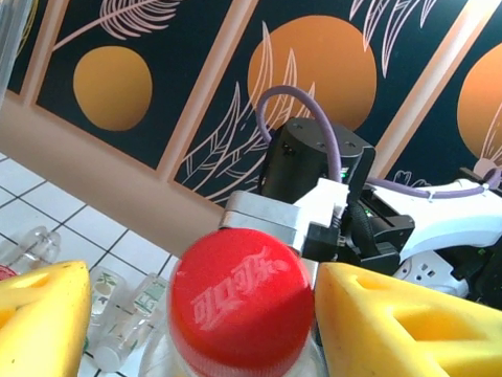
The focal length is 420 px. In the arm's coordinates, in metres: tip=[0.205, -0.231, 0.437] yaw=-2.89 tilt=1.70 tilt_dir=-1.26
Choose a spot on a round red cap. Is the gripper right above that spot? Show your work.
Round red cap: at (241, 307)
Where the gripper would land: (202, 281)
Offset right in the picture: about 0.007 m
Offset up in the picture: about -0.009 m
Picture right, in the arm's axes = (cos(yaw), sin(yaw)) = (cos(-2.89), sin(-2.89)) = (-0.969, -0.249)
Picture up, in the arm's axes = (-sin(yaw), cos(yaw)) = (0.249, -0.969)
Move = offset right * picture right + offset up * picture up = 0.007 * (-0.969, -0.249) + (-0.009) * (0.249, -0.969) = (-0.009, 0.007) m
Goal = tip + move = (0.205, -0.231) + (-0.009, 0.007) = (0.196, -0.224) m
Length of the move = sqrt((-0.009)^2 + 0.007^2) = 0.011 m
Lined up (within 0.02 m)? 0.011 < 0.02, so yes
